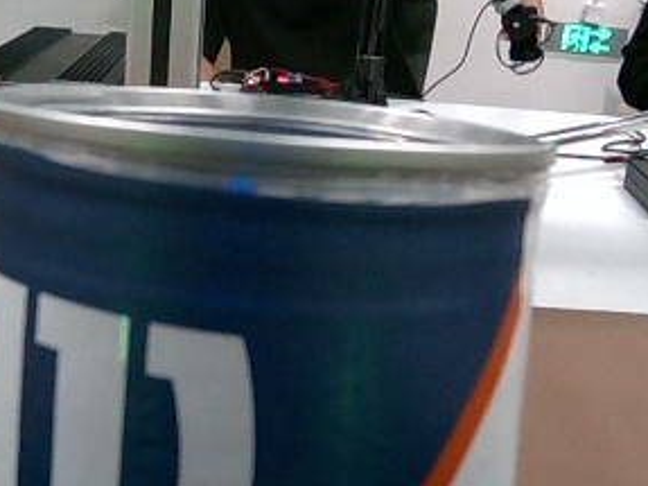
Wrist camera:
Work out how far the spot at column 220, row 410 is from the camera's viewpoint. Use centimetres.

8.7

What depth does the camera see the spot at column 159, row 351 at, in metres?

0.087

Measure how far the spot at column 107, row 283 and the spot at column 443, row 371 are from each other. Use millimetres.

36

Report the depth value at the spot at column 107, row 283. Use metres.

0.087

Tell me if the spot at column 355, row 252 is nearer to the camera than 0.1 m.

Yes

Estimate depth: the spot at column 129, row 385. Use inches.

3.5

